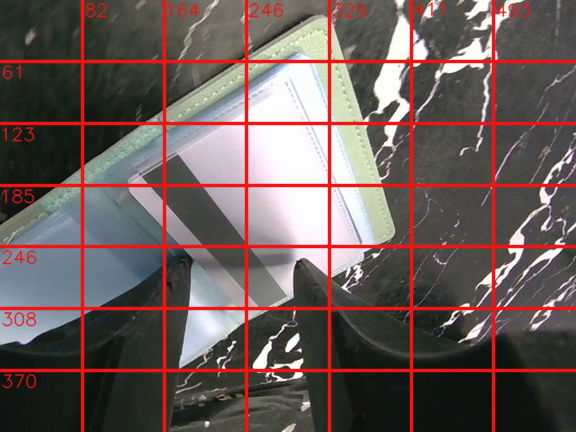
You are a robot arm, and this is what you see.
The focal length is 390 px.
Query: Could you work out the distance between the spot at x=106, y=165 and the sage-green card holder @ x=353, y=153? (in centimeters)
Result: 9.0 cm
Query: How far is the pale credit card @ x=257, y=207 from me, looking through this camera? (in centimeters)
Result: 14.3 cm
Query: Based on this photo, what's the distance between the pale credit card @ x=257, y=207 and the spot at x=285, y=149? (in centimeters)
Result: 2.4 cm
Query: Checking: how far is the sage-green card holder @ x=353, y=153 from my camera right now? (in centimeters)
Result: 15.3 cm
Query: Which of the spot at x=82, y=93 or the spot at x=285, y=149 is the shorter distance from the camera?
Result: the spot at x=82, y=93
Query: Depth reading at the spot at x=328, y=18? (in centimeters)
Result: 12.0 cm
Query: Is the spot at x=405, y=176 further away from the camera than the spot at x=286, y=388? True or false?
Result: false
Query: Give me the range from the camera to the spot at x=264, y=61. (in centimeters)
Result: 11.8 cm
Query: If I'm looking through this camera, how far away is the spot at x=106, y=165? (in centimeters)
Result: 11.5 cm
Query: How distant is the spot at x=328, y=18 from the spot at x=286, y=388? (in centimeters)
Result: 21.1 cm
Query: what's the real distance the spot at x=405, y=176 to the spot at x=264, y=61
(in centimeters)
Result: 8.5 cm
